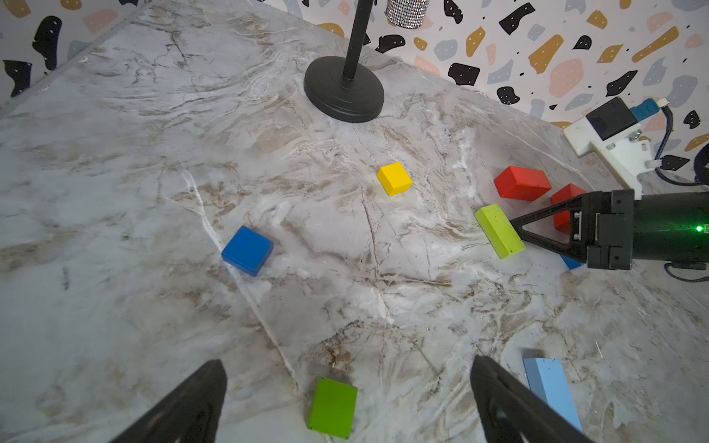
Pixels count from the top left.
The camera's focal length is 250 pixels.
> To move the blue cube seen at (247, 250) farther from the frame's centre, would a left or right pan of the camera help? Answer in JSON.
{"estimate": "right"}
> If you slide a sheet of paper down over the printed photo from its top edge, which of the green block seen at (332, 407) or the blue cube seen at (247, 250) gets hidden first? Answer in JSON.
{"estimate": "the blue cube"}
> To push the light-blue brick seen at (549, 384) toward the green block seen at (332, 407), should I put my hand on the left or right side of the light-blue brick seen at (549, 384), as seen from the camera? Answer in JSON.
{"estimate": "right"}
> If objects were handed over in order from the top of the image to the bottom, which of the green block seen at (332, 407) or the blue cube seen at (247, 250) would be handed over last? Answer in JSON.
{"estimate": "the green block"}
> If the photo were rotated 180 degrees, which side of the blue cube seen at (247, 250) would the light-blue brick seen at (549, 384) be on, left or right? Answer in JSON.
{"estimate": "left"}
